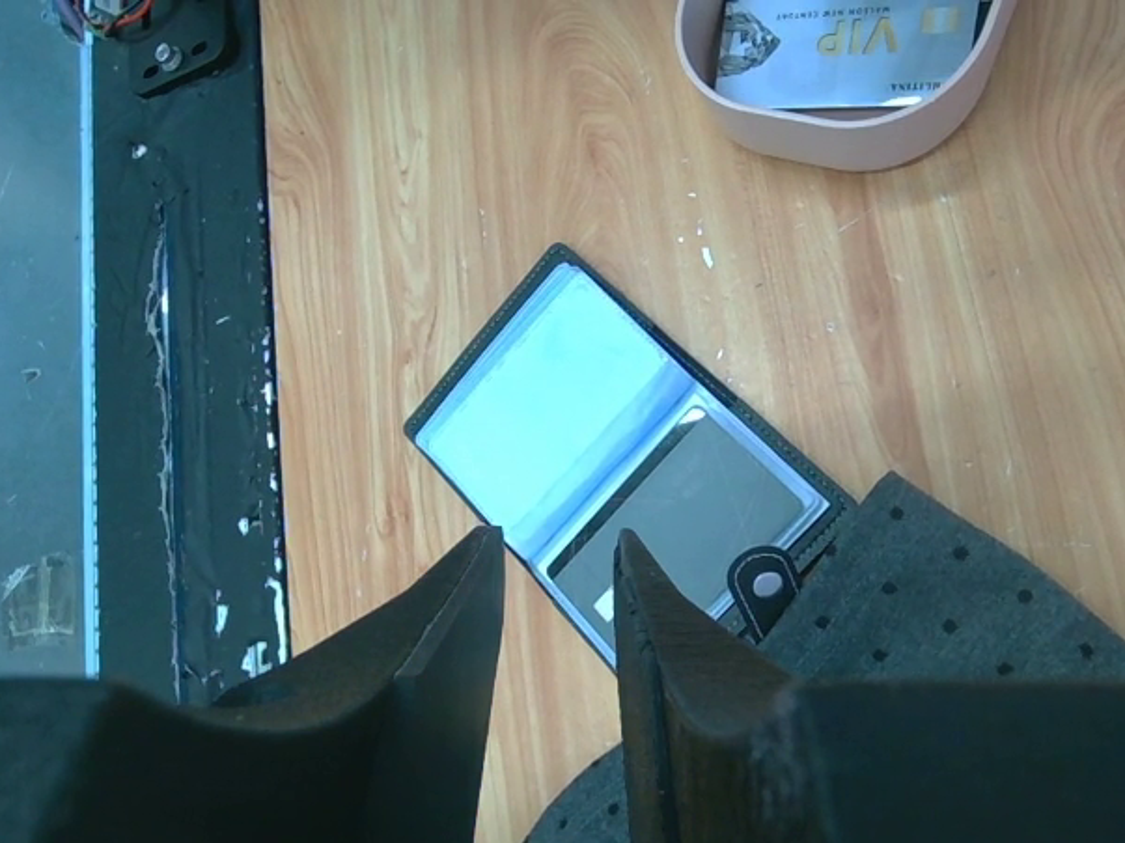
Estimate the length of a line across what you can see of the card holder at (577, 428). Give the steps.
Actual size ≈ 10.1 cm
Edge pixels: (533, 573), (710, 373)
Size in pixels = √((710 - 533)² + (573 - 373)²) = 267 px
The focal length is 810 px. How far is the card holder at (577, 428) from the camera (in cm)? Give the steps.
Depth = focal length × actual size / size in pixels = 810 × 10.1 / 267 = 30.6 cm
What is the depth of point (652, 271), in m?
0.31
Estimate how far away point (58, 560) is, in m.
0.42
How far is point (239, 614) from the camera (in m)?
0.37
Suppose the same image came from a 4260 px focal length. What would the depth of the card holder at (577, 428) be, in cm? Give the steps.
Depth = focal length × actual size / size in pixels = 4260 × 10.1 / 267 = 161.1 cm
